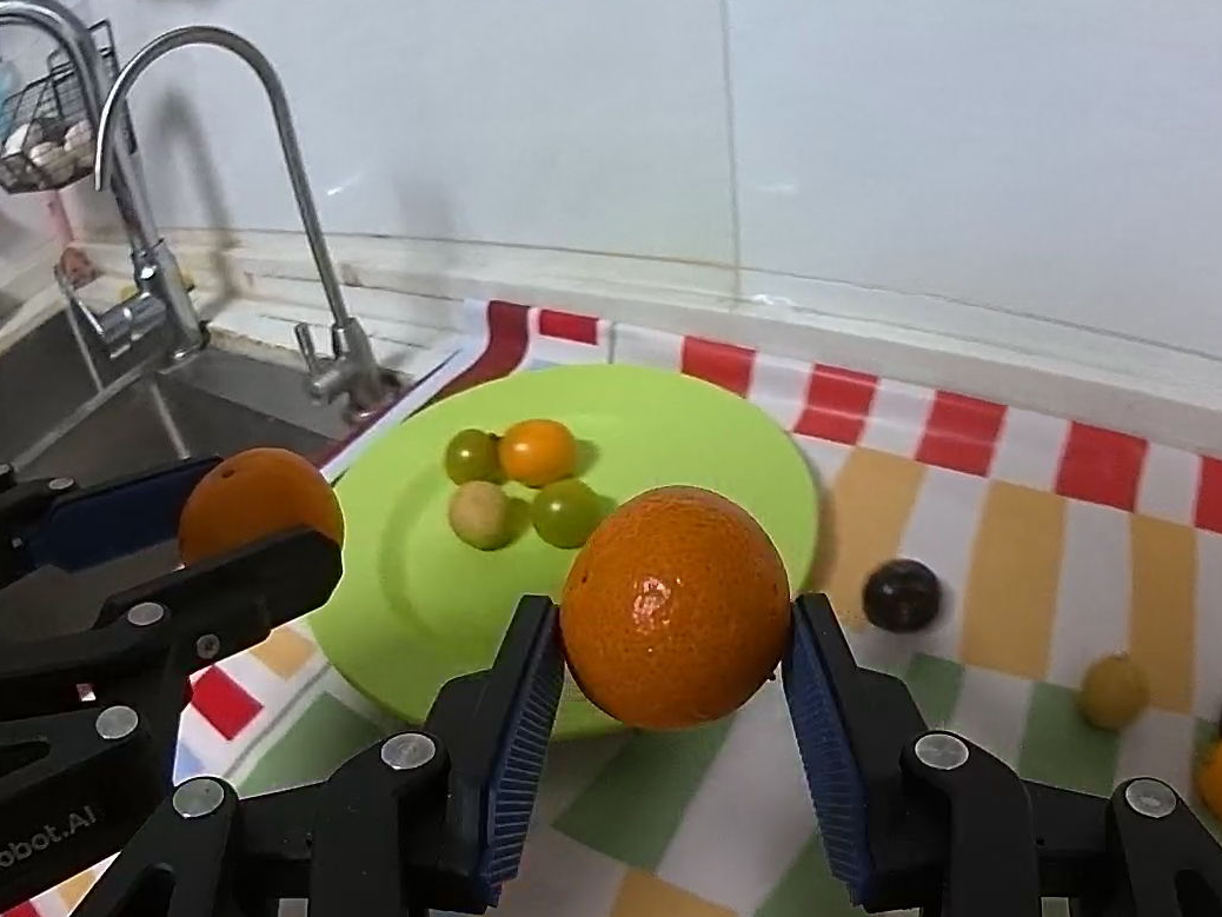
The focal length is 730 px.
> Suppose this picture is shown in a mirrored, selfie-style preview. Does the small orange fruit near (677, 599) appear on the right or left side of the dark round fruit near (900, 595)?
right
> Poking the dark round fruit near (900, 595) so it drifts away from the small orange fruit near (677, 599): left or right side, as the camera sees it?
left
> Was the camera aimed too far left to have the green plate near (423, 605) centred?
no
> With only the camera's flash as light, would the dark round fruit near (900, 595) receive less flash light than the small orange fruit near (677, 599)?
yes
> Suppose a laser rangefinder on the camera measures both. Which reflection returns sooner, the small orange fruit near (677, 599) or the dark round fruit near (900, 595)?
the small orange fruit
